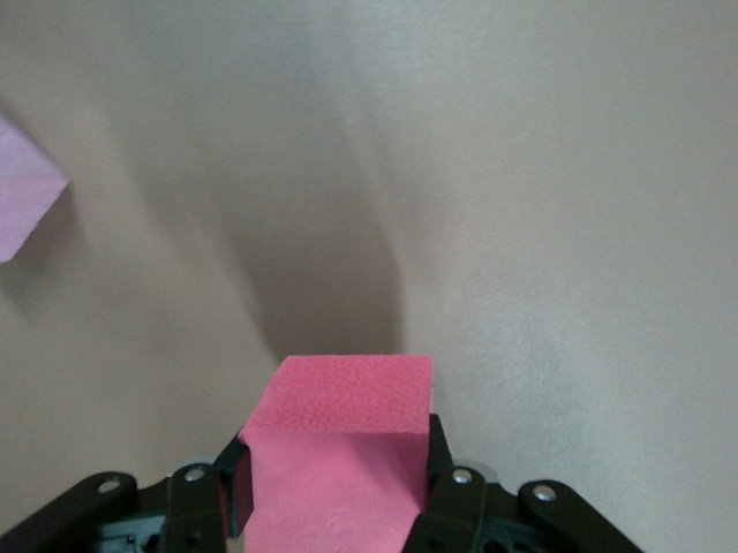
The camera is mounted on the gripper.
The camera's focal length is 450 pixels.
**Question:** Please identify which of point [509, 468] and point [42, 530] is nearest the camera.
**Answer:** Point [42, 530]

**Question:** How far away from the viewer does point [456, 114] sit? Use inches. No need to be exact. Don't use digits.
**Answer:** Eight inches

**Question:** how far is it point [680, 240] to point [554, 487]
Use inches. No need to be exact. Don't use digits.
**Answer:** Six inches

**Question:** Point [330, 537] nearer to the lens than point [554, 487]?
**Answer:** No

